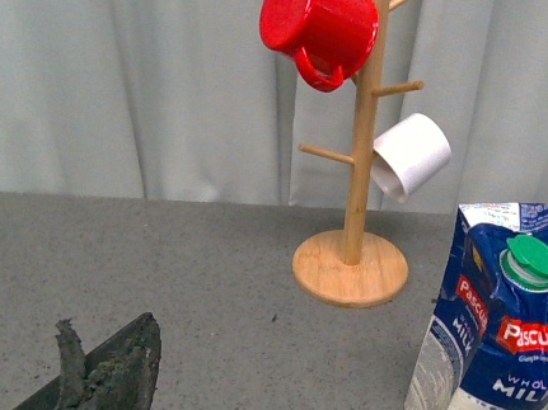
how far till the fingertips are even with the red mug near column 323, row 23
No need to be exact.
Approx. 33 cm.
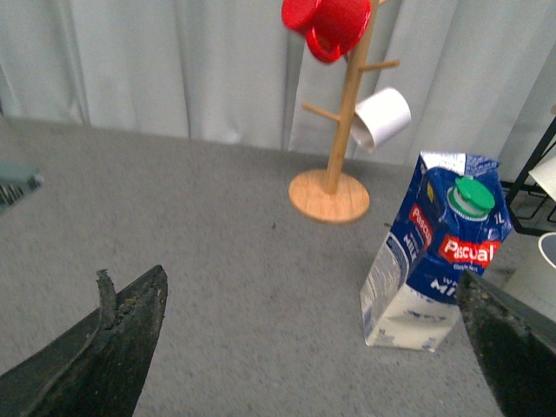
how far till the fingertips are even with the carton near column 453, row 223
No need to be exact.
Approx. 13 cm.
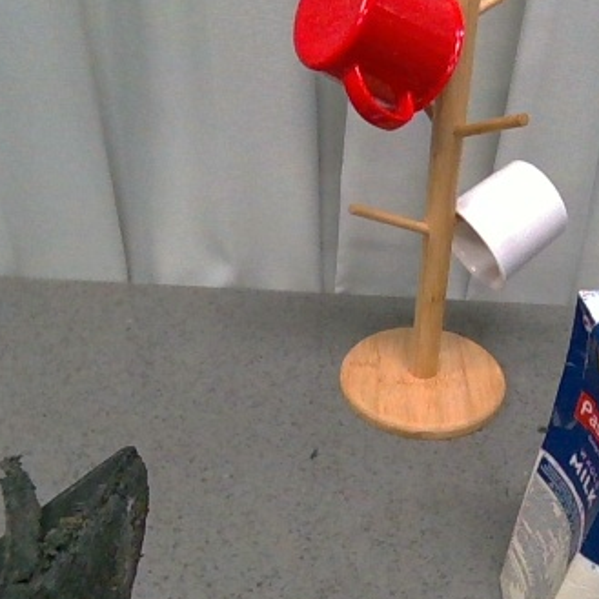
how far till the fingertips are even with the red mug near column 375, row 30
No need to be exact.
Approx. 32 cm.
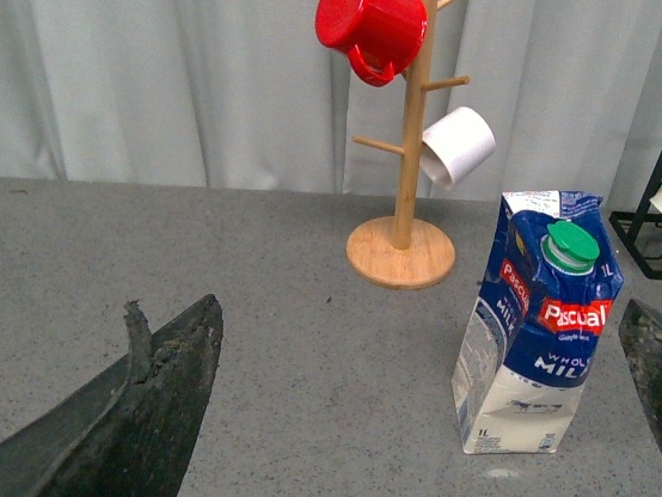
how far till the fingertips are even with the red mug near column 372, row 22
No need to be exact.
Approx. 33 cm.
